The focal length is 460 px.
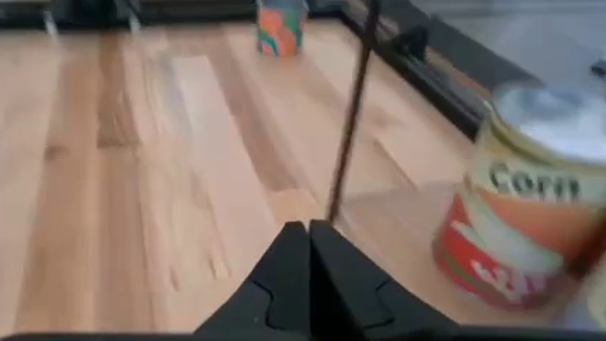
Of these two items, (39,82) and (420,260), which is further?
(39,82)

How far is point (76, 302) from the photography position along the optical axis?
26.1 centimetres

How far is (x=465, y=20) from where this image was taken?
10.815 ft

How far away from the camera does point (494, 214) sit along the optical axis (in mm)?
228

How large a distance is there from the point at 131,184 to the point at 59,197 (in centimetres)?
5.4

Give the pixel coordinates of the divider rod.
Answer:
[348, 121]

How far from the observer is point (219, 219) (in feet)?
1.097

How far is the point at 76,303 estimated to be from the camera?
260 mm

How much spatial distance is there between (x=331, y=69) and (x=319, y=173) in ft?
0.688

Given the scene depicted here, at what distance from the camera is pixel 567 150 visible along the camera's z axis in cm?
19.8

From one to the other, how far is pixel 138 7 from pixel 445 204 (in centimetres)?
50.0

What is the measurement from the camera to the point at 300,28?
0.575 meters

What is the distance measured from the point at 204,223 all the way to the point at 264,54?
1.026ft

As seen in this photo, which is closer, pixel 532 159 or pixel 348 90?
pixel 532 159

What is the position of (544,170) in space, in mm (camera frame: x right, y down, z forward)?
(102, 0, 204)

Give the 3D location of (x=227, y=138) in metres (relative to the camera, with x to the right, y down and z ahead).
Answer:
(-0.071, -0.030, 0.420)

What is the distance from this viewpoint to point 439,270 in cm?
26.2
